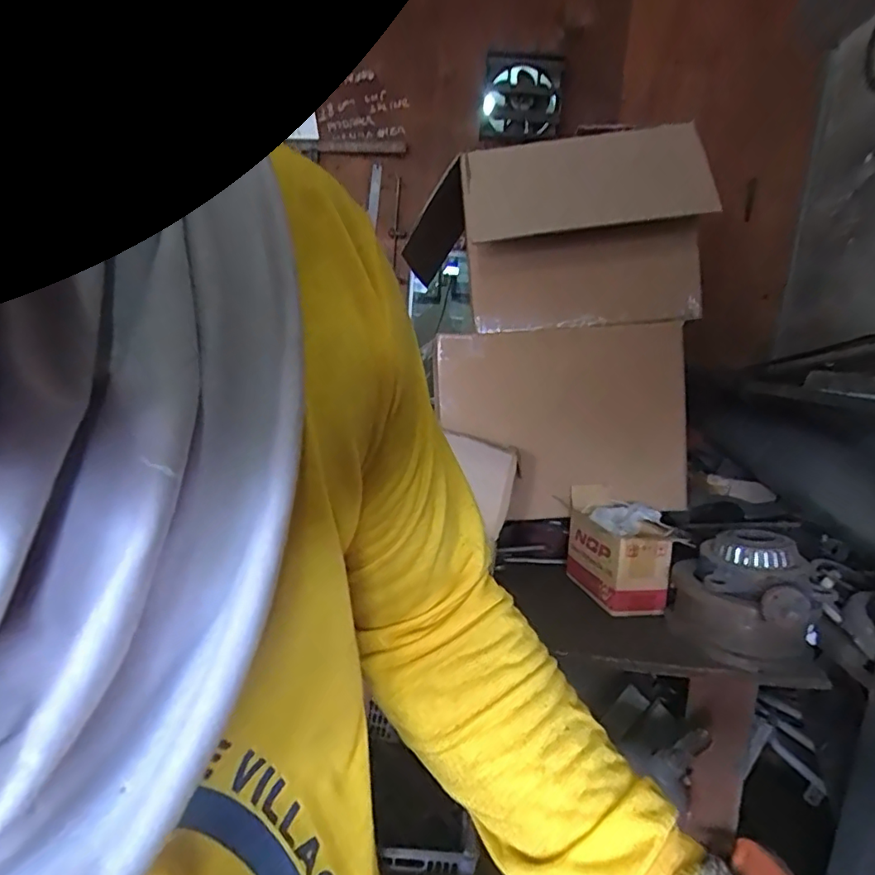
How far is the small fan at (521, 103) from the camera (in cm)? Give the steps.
Edge pixels: (521, 53), (521, 142)
Actual size ≈ 26.3 cm
Size in the image = 142 - 53 = 89 px
Focal length ≈ 570 px
Depth = focal length · actual size / size in the image = 570 · 26.3 / 89 = 168.4 cm
